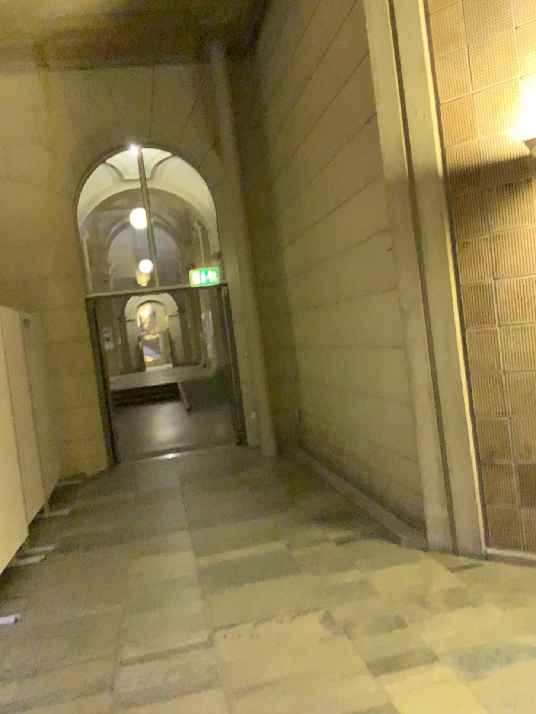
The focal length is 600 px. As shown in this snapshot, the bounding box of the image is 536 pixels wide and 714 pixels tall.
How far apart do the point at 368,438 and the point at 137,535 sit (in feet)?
6.50

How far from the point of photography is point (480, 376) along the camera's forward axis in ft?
11.0

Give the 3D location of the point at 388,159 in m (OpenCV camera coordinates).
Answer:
(0.71, -1.12, 3.51)

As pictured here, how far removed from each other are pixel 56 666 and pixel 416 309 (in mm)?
2635

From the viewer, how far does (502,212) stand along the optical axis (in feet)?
10.4

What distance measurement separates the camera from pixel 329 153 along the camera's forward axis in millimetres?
4965

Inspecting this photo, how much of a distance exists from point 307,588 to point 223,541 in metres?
1.09

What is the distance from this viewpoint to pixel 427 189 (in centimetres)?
339

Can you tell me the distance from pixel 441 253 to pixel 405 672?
6.99 ft

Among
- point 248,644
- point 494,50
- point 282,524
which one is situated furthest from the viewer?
point 282,524

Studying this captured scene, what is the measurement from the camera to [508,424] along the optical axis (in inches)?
128

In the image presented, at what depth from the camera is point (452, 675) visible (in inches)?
93.6

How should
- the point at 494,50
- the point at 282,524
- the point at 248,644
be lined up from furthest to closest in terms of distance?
1. the point at 282,524
2. the point at 494,50
3. the point at 248,644

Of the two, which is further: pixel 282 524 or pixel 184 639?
pixel 282 524

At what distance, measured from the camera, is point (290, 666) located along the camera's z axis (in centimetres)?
256

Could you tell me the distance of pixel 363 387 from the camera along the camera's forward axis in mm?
4918

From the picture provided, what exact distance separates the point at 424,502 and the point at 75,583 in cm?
225

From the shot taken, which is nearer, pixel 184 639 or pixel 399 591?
pixel 184 639

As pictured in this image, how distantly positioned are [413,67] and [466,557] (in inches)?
111

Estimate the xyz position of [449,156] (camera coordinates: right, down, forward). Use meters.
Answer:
(1.02, -1.08, 3.33)

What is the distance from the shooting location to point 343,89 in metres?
4.57

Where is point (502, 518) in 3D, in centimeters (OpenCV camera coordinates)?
(132, 95, 334)
